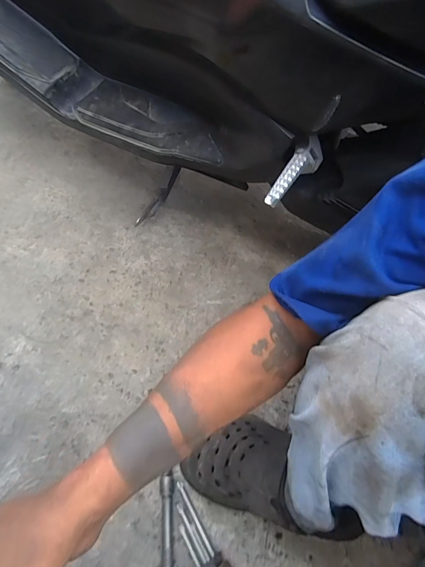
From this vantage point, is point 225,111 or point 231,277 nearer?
point 225,111

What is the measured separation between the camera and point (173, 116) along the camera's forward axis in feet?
2.029

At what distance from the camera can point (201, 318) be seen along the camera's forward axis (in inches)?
27.14

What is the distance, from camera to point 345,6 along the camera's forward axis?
24.6 centimetres

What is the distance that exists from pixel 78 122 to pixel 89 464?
2.053 feet

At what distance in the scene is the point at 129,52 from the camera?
0.549 meters

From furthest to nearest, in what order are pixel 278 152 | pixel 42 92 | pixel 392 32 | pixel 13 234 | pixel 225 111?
pixel 13 234, pixel 42 92, pixel 225 111, pixel 278 152, pixel 392 32

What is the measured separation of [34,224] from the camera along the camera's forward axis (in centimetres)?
76.7

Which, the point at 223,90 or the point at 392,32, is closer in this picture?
the point at 392,32

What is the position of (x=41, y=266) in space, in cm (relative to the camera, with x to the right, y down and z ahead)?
(-35.7, -4.9, 72.3)

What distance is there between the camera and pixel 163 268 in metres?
0.732

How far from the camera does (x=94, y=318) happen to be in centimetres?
68.0

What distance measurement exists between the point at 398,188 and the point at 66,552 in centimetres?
32.1

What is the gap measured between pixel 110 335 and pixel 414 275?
0.561 metres

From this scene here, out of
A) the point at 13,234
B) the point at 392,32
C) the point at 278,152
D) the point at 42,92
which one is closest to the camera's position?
the point at 392,32

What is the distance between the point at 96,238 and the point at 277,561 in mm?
635

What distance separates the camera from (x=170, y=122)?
2.006 ft

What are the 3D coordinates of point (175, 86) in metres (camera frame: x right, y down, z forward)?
(-0.067, -0.363, 0.562)

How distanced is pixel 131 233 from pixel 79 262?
4.90 inches

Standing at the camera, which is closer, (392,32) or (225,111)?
(392,32)

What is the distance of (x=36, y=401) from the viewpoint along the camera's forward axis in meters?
0.614

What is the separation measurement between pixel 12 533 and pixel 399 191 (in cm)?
33.7

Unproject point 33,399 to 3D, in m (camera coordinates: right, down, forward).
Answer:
(-0.296, 0.179, 0.614)
